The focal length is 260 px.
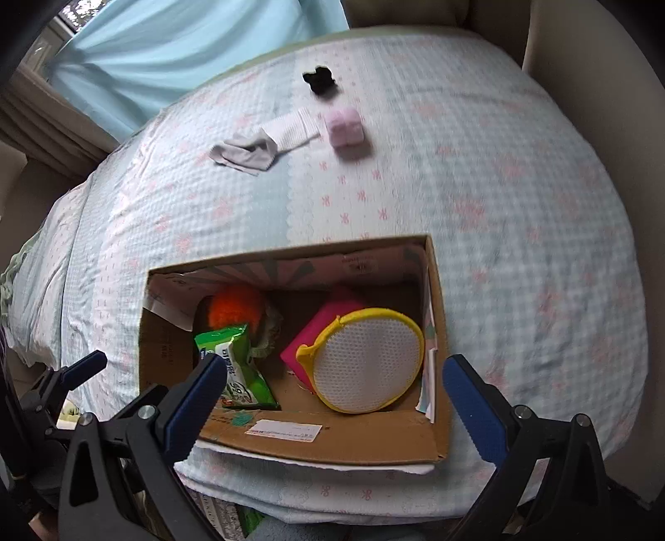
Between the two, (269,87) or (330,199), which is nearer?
(330,199)

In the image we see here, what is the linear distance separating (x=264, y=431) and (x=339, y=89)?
0.535 metres

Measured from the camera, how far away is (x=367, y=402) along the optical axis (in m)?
0.219

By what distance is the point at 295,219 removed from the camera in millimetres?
333

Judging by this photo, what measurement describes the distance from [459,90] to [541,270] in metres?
0.339

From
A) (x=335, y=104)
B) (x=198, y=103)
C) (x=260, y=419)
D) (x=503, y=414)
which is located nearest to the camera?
(x=503, y=414)

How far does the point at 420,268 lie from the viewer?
21.4 centimetres

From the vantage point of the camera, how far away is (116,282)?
42.2 cm

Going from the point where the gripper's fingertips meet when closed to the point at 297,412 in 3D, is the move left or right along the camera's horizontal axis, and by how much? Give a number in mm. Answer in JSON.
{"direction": "left", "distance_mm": 39}

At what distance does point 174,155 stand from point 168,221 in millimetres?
206

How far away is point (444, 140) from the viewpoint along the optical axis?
29.9 cm

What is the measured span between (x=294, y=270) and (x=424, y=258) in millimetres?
115

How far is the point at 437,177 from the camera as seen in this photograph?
0.290 m

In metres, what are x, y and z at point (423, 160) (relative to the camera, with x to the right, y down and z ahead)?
(0.122, -0.166, 0.300)

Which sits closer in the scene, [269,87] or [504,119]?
[504,119]

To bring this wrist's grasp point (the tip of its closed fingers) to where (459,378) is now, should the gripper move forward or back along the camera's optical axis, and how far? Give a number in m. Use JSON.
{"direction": "back", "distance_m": 0.036}

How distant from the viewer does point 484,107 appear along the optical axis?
0.293 metres

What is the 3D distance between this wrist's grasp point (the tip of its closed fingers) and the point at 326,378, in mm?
89

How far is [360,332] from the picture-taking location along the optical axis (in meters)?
0.201

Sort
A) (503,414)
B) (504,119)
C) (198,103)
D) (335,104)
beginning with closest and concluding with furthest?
(503,414) < (504,119) < (335,104) < (198,103)

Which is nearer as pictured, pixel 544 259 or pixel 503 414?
pixel 503 414

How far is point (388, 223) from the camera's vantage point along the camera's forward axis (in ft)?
0.969

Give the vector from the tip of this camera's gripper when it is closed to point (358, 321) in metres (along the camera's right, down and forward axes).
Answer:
(0.019, -0.007, 0.070)

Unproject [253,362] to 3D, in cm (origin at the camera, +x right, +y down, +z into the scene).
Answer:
(-8.8, 8.6, 26.4)

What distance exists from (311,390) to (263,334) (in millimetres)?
79

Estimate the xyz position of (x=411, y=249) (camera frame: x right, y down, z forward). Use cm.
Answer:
(6.1, -2.8, 19.3)

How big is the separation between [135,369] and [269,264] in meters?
0.378
